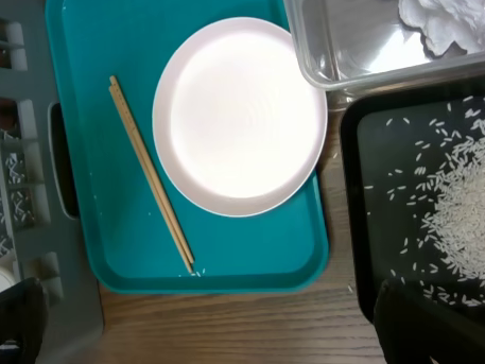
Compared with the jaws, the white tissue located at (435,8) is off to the right.
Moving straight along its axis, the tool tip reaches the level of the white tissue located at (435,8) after 19 centimetres.
